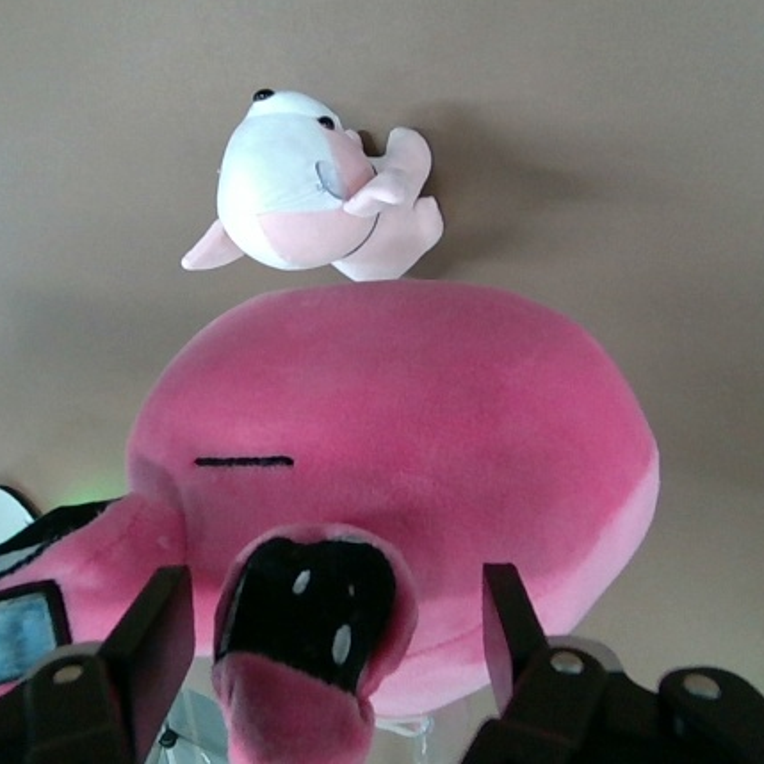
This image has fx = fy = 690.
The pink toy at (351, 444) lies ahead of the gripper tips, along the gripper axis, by 32 millimeters.
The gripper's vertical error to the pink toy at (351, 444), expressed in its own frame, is 27 millimeters up.
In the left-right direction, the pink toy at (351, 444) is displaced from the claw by 3 millimeters right.
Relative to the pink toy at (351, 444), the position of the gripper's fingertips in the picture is lower.
